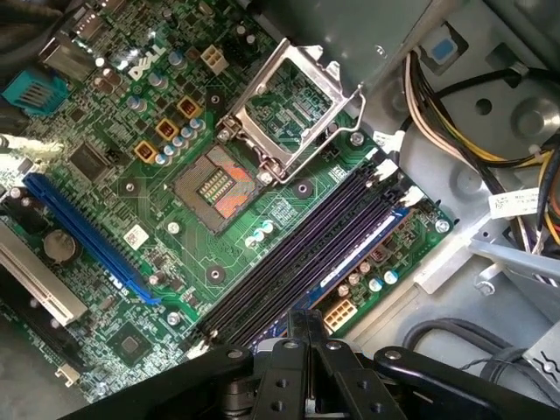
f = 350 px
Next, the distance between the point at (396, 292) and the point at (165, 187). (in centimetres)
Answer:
15.9 centimetres
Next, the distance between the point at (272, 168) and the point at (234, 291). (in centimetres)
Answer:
7.7 centimetres
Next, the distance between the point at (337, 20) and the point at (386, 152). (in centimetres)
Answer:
8.6 centimetres
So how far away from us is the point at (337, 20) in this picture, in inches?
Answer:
5.7 inches
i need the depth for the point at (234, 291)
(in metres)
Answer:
0.207 metres
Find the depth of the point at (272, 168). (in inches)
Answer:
8.0 inches
